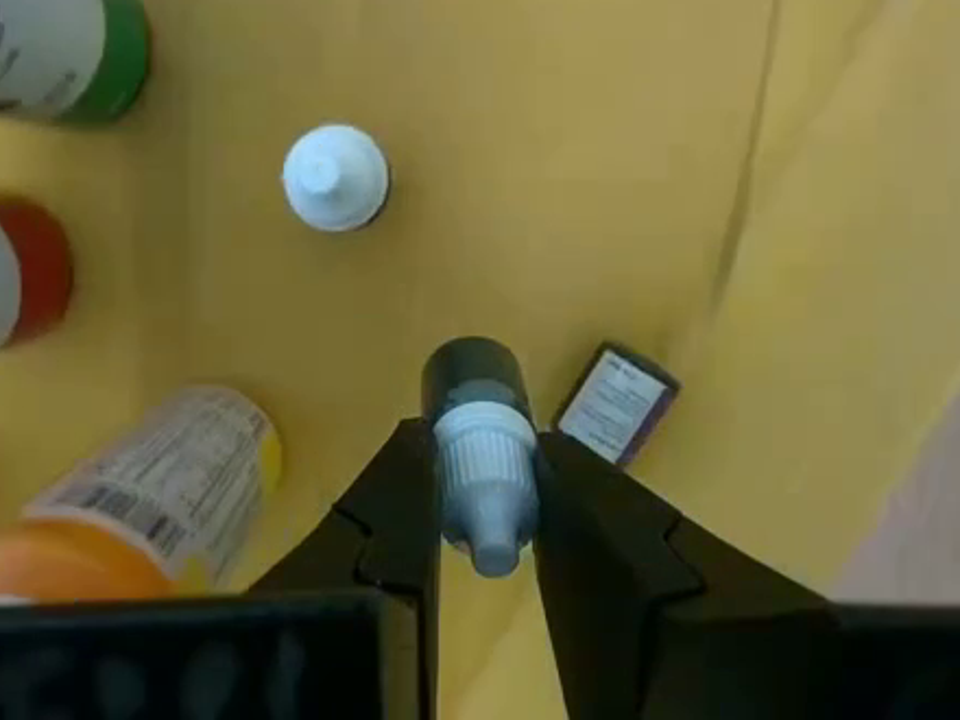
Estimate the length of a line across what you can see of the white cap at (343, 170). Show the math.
Real span ≈ 1.7 cm
Edges: (300, 214), (372, 141)
Apparent span = √((372 − 300)² + (214 − 141)²) = 103 px
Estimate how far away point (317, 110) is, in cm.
15.1
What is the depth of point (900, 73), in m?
0.15
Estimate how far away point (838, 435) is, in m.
0.16
